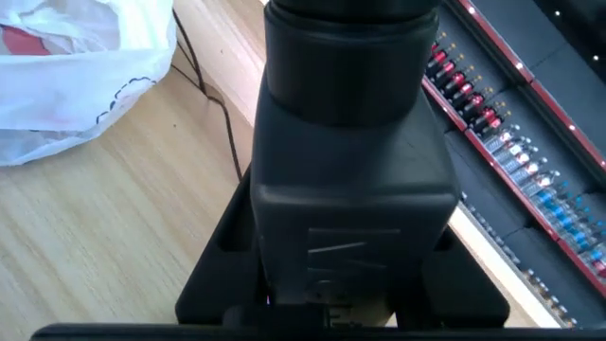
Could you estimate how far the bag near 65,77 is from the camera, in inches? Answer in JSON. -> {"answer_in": 7.8}
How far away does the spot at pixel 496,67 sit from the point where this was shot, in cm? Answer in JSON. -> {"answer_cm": 160.3}
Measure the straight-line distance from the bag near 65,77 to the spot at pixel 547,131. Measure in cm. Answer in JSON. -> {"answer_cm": 202.3}
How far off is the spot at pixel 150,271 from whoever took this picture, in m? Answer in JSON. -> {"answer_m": 0.215}
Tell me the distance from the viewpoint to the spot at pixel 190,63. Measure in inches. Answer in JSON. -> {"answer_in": 18.0}
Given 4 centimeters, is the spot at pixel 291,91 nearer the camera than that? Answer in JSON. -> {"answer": false}
